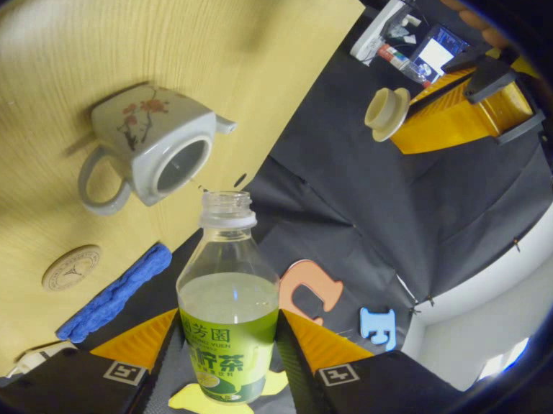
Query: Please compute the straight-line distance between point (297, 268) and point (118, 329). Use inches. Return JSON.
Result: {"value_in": 25.6}
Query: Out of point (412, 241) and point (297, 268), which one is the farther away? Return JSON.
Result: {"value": "point (412, 241)"}
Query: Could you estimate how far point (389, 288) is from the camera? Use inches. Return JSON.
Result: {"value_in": 46.1}
